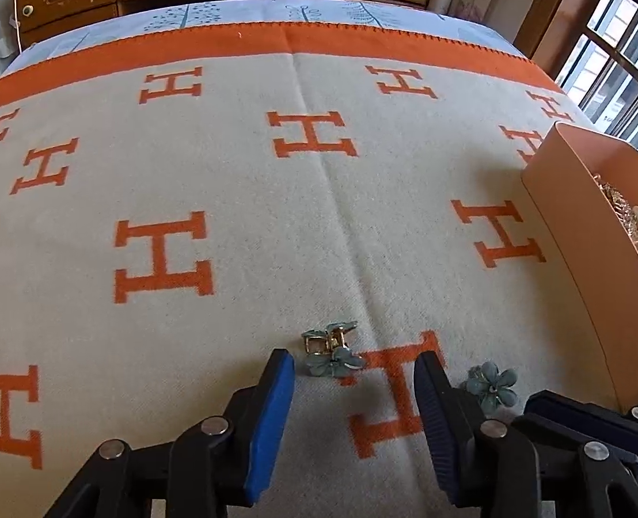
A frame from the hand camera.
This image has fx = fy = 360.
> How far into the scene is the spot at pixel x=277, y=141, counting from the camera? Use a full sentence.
The distance from the camera to the spot at pixel x=277, y=141 comes out to 19.3 cm.
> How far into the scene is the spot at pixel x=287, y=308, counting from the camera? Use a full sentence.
The distance from the camera to the spot at pixel x=287, y=308 comes out to 14.1 cm.
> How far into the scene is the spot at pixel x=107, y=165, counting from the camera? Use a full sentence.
The distance from the camera to the spot at pixel x=107, y=165 comes out to 17.3 cm.
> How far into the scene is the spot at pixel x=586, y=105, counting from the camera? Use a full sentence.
The distance from the camera to the spot at pixel x=586, y=105 comes out to 59.1 cm.
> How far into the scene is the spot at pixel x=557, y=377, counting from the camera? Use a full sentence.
The distance from the camera to the spot at pixel x=557, y=377 comes out to 13.4 cm.
